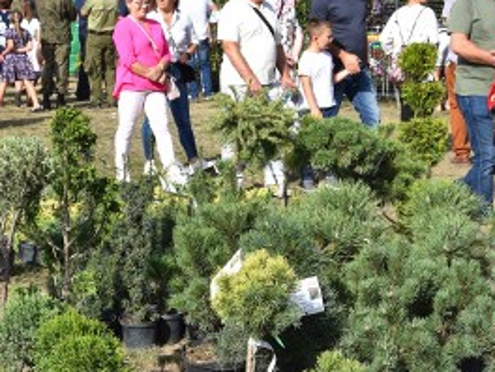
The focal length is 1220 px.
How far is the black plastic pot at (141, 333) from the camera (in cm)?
630.5
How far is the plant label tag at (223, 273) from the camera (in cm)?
450.8
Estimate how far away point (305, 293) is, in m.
4.574
